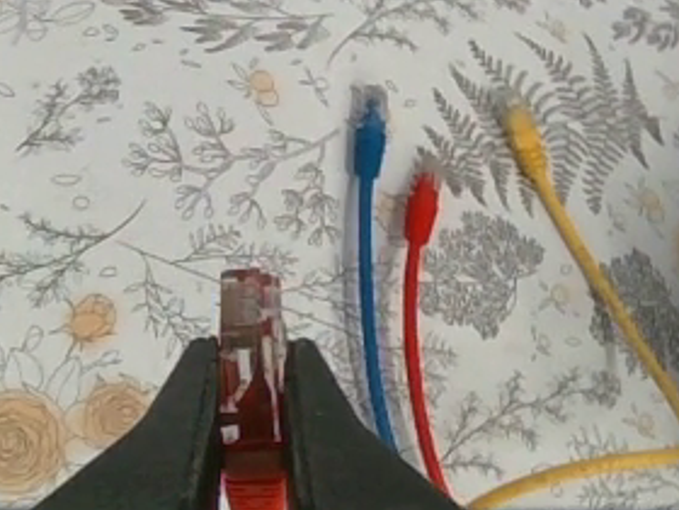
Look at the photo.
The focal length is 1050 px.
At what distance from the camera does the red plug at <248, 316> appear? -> Depth: 13.7 cm.
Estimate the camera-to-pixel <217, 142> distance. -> The depth is 45.1 cm.
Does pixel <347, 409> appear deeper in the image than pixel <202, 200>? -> No
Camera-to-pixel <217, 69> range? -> Its depth is about 46.0 cm.
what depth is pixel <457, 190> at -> About 49.6 cm from the camera.
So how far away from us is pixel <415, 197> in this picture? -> That's 47.4 cm.
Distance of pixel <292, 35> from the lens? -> About 48.1 cm.
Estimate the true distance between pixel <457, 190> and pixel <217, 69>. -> My estimate is 12.7 cm.
